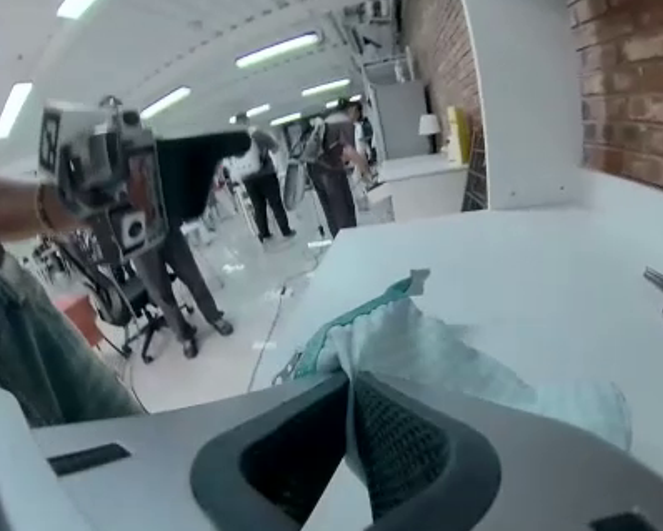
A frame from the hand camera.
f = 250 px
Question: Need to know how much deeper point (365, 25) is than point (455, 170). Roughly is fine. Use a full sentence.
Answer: The depth of point (365, 25) minus the depth of point (455, 170) comes out to 1.3 metres.

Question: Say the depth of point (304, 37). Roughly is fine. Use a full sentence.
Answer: The scene depth at point (304, 37) is 2.7 metres.

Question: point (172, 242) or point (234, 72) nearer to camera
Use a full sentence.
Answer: Between point (172, 242) and point (234, 72), the one closer to the camera is point (172, 242).

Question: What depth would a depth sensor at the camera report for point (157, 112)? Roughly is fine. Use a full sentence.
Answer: Point (157, 112) appears at a camera distance of 3.5 metres.

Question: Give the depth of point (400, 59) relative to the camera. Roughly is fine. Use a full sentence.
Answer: Seen from the camera, point (400, 59) lies at a depth of 2.4 metres.

